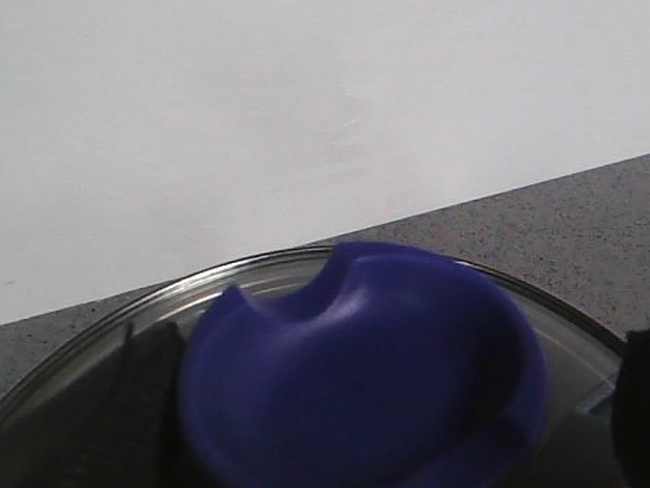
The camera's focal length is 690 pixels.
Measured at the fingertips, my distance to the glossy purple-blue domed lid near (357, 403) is 0.011 m.
